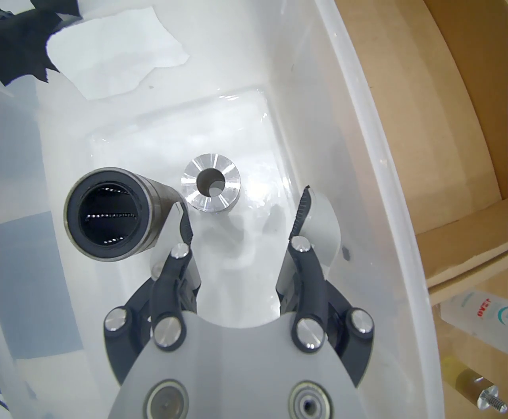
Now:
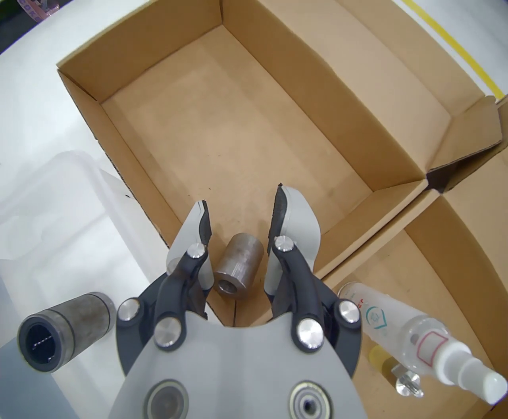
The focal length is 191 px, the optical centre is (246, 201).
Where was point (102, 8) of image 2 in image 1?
out of view
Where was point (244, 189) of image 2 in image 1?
[386, 136]
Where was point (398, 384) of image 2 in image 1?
[479, 398]
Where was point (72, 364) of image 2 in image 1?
[101, 266]
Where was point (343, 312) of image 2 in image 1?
on the gripper
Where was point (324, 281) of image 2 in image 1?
[496, 263]
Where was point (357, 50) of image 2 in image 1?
out of view
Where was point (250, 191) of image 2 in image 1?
[391, 141]
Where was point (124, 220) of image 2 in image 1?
[356, 67]
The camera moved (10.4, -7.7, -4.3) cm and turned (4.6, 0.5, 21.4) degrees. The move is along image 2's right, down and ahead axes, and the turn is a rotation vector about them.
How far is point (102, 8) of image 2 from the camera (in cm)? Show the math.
Match in image 1: out of view, so can't triangulate
Depth by eye ≈ 26.9 cm
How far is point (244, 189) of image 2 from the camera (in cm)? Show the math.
Match in image 1: (386, 136)
Lens distortion: too large to triangulate
Depth by eye ≈ 22.1 cm
